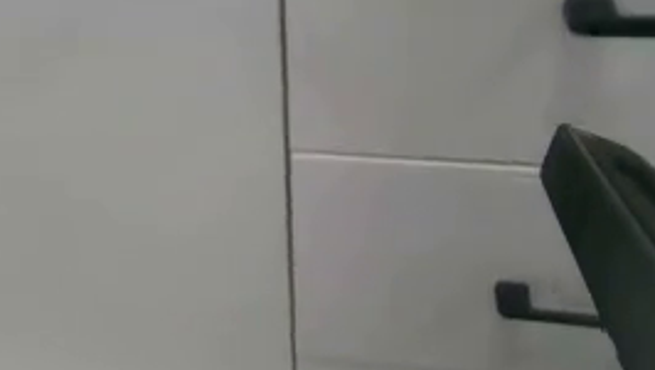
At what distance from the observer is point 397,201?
0.522 metres

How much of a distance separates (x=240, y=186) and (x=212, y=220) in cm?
4.2

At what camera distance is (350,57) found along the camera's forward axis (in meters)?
0.443

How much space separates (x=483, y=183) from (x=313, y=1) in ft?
0.534

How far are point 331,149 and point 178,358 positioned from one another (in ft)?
0.937

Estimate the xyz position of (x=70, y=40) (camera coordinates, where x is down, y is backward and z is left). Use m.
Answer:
(-0.081, -0.440, 0.145)

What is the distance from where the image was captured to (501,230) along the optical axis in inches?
21.09

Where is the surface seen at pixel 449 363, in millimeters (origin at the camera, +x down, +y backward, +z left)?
(140, -652, -91)

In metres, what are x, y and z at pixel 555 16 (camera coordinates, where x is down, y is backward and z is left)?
(-0.082, -0.419, -0.108)

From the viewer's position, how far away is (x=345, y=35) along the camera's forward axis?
1.417ft

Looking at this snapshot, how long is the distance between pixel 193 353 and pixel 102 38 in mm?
325

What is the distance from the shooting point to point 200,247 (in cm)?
56.9

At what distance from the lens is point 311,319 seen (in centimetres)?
62.3

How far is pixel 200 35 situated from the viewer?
434 millimetres

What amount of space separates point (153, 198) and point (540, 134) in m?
0.243

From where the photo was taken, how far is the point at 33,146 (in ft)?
1.653

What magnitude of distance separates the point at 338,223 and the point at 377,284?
0.069 m

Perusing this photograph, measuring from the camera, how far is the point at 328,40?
1.427ft
